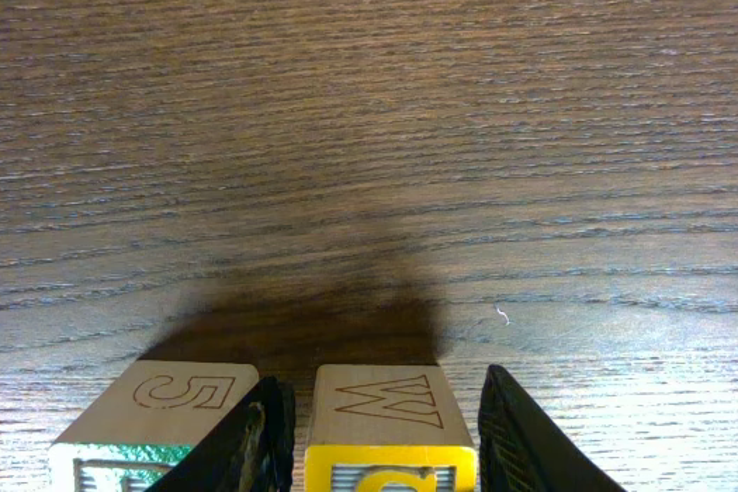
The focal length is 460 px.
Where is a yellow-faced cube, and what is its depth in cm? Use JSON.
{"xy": [390, 437], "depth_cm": 8.1}
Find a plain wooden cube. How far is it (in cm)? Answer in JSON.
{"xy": [167, 399], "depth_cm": 9.3}
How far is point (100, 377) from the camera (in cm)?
10.8
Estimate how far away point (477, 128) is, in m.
0.10
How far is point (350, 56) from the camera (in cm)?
9.6
